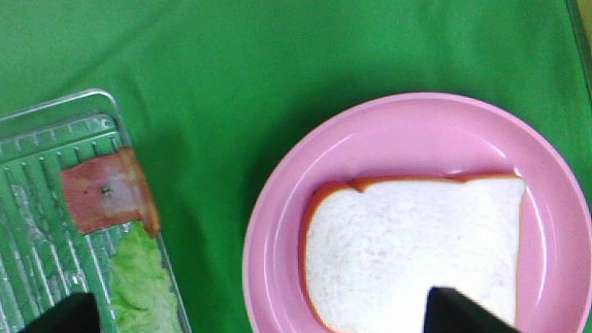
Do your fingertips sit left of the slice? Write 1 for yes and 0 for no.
1
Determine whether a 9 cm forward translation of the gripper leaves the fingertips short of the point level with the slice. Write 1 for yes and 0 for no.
1
